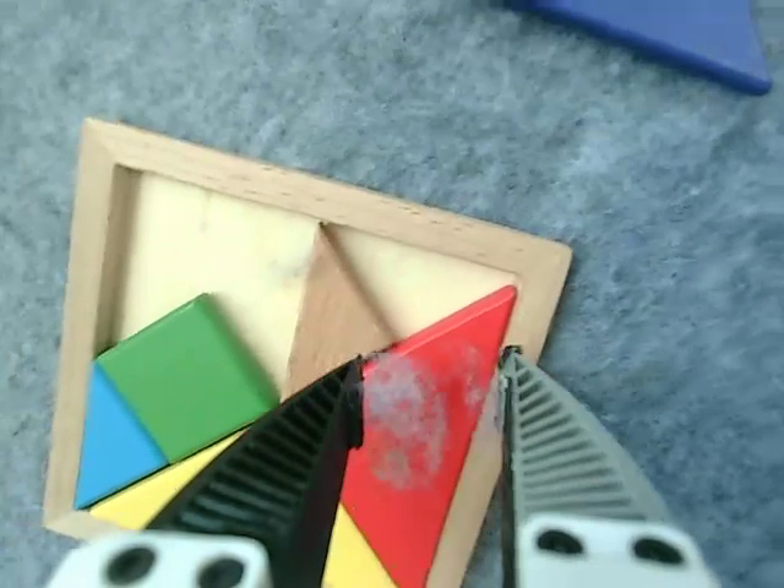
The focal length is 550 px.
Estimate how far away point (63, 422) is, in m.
0.155
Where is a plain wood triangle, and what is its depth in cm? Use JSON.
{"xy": [341, 327], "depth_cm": 14.2}
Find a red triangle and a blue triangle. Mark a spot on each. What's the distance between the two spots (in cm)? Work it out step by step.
Red triangle: at (425, 388), depth ≈ 13.8 cm
Blue triangle: at (120, 453), depth ≈ 15.4 cm
Gap in the image plane ≈ 8.6 cm
Depth gap = 15.4 − 13.8 = 1.6 cm
Total distance = √(gap in the image plane² + depth gap²) = √(8.6² + 1.6²) = 8.7 cm
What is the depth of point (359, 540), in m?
0.151
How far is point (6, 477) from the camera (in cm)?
16.9
